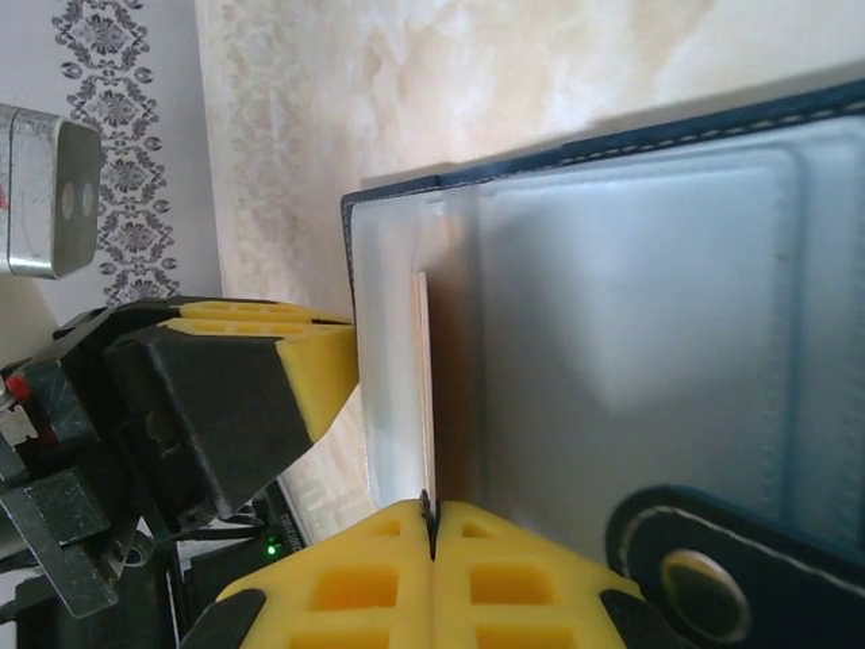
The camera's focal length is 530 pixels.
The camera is 6.8 cm above the tabletop.
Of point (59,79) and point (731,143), point (731,143) is lower.
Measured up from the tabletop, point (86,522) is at 8.7 cm.
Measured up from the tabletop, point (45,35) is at 11.1 cm.
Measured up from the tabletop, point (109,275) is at 9.4 cm.
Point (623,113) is 0.0 cm above the tabletop.
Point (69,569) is 9.3 cm above the tabletop.
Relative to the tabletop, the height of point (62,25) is 9.8 cm.
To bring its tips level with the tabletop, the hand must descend 2.7 cm.
